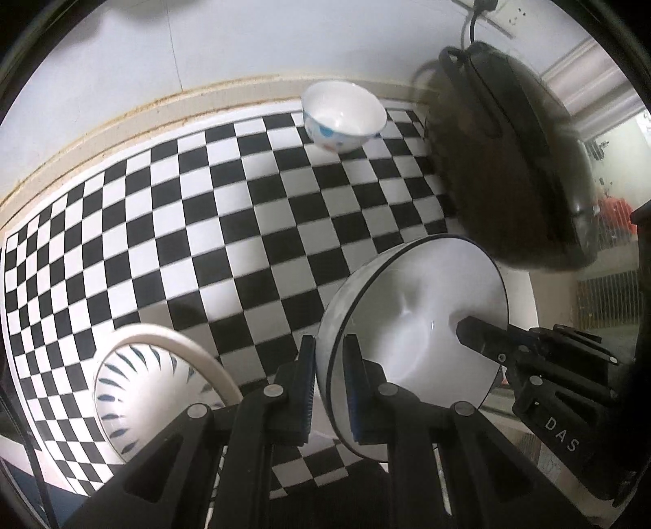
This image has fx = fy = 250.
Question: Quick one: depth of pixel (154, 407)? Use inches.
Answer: 7.9 inches

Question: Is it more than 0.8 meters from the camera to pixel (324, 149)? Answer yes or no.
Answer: no

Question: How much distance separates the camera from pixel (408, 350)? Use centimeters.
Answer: 14.9 centimeters

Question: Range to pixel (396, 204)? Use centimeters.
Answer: 33.3 centimeters

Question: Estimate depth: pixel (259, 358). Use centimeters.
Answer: 25.9 centimeters

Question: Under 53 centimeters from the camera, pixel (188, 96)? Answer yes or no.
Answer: yes

